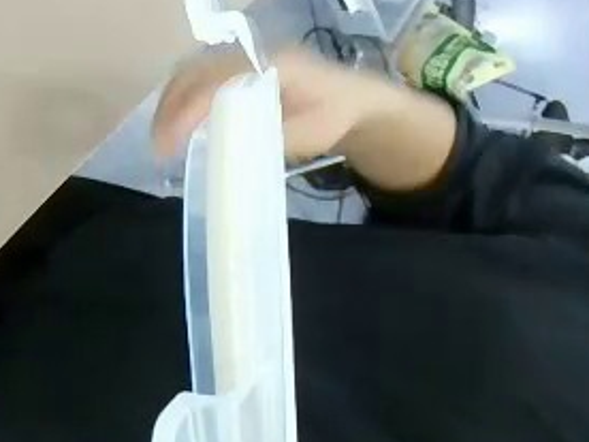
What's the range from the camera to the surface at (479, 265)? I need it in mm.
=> Around 543 millimeters
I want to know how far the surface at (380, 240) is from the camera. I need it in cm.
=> Around 58.7 centimeters
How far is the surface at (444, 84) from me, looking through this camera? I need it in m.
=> Around 2.212 meters
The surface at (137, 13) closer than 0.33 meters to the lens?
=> Nope
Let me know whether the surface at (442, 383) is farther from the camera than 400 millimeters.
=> Yep
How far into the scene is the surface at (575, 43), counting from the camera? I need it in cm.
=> Around 308.6 centimeters
